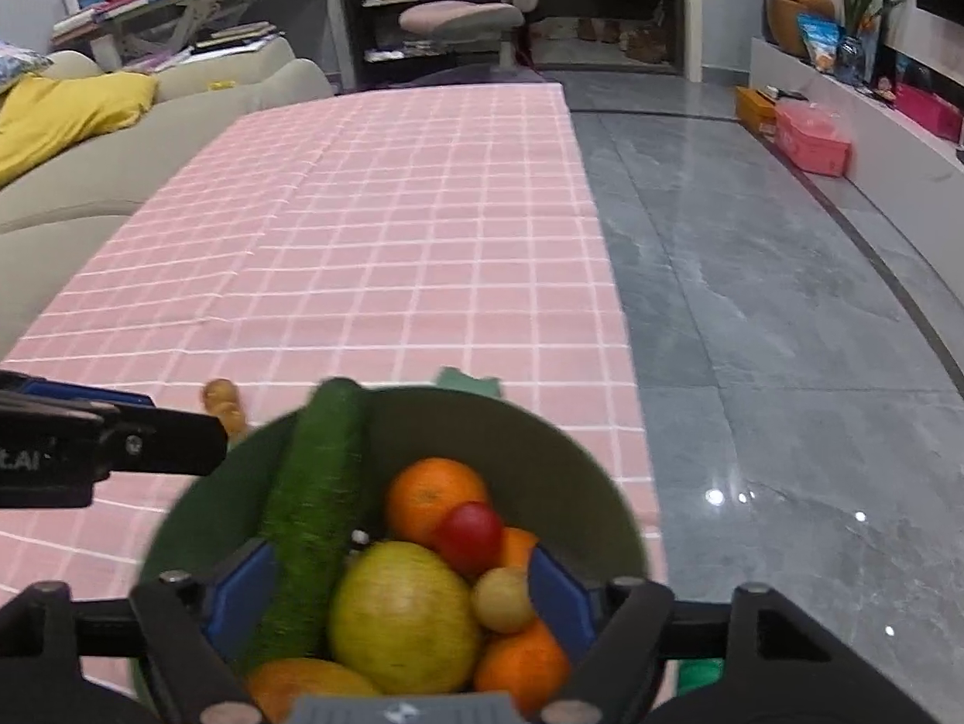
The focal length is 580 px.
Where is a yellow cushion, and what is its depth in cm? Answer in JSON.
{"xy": [47, 116], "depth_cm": 110.0}
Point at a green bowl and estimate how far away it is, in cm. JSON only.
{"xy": [547, 487], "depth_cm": 24.4}
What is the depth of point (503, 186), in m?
0.589
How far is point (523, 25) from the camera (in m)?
1.876
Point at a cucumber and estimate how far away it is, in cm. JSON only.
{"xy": [310, 518], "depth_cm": 22.9}
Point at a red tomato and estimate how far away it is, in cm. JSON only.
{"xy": [469, 536], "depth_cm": 22.8}
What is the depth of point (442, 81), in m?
2.129
